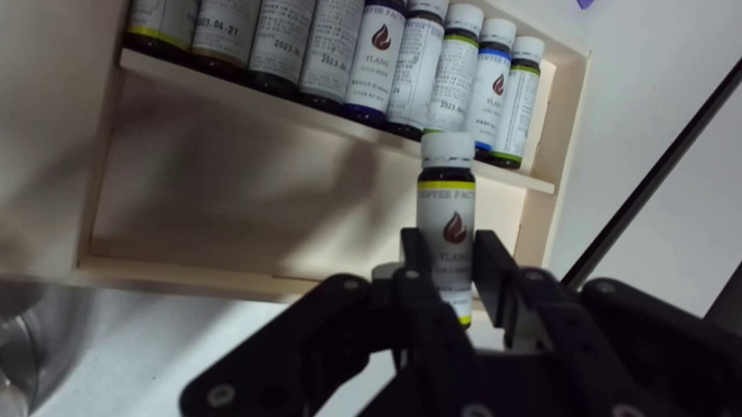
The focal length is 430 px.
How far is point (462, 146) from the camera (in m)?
0.16
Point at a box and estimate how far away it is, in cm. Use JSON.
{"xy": [244, 190], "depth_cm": 20.9}
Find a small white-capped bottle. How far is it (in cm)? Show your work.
Location: (445, 202)
Edge pixels: (419, 229), (474, 229)
Span in pixels = 474 − 419 = 55 px
Physical span ≈ 2.1 cm
Depth = focal length × physical span ÷ span in pixels = 430 × 2.1 ÷ 55 = 16.4 cm
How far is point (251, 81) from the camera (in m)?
0.19
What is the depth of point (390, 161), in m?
0.24
